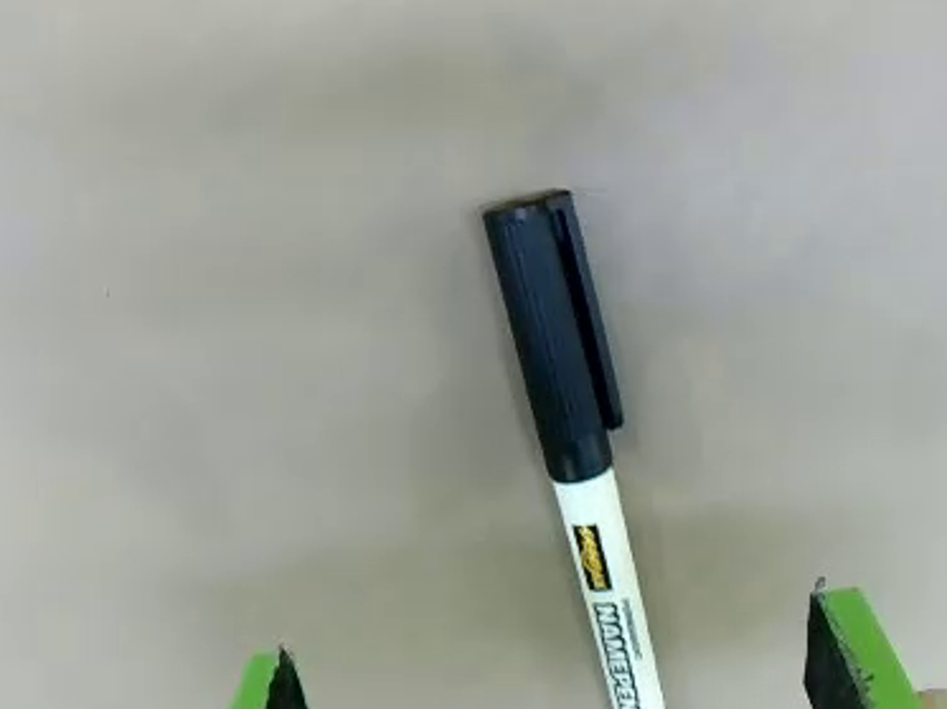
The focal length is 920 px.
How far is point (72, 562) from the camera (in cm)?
18.6
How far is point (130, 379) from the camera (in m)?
0.174
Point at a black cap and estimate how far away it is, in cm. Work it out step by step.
Position in the image: (539, 250)
Edges: (525, 199), (594, 475)
Size in pixels = sqrt((594 - 525)^2 + (475 - 199)^2) = 284 px
Real size ≈ 5.2 cm
Depth = focal length * real size / size in pixels = 920 * 5.2 / 284 = 16.8 cm
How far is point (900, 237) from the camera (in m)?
0.168
